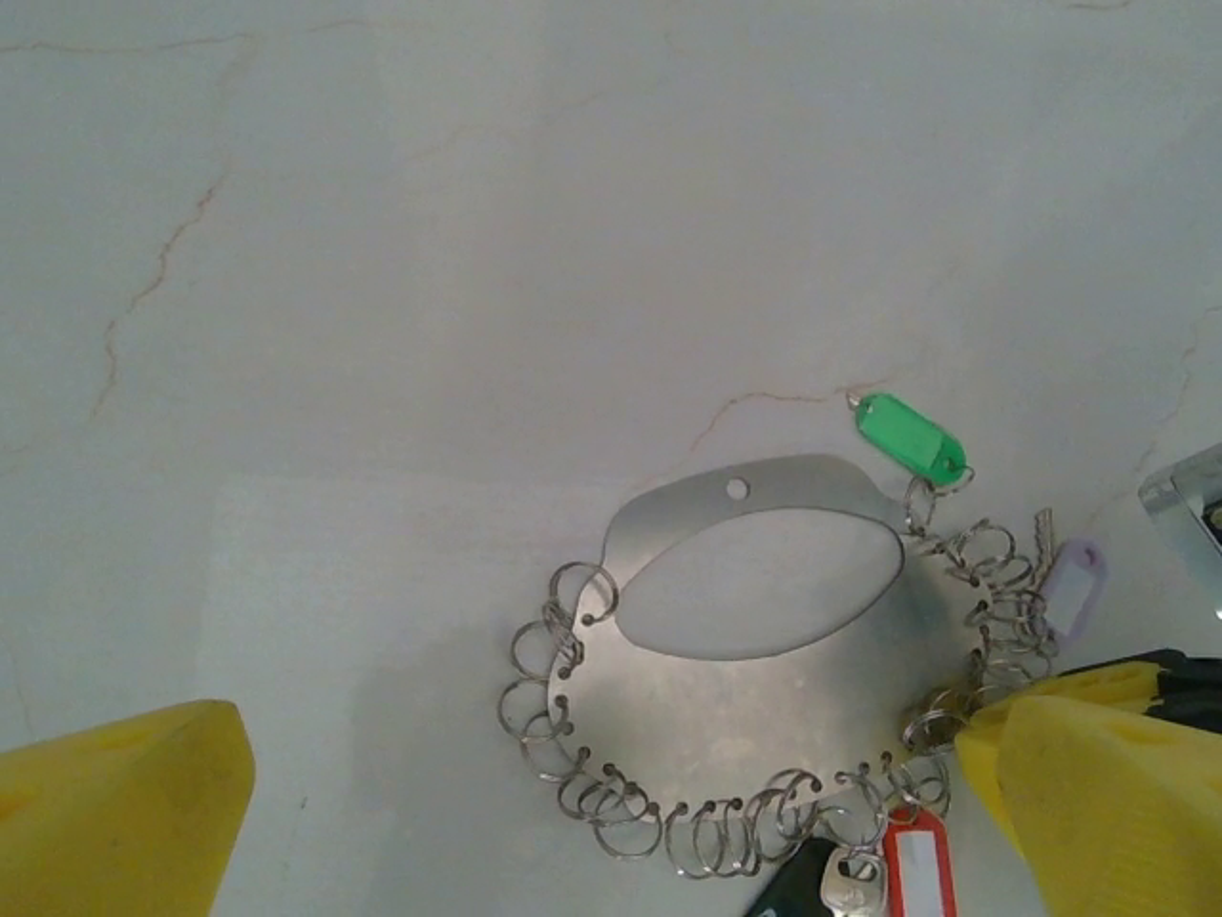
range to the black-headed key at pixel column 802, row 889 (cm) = 25.0
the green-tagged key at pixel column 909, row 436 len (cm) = 5.5
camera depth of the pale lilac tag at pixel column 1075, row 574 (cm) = 30.0
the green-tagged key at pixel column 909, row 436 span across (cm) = 2.2
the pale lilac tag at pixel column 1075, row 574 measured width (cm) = 2.4
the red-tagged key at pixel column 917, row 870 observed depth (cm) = 25.9
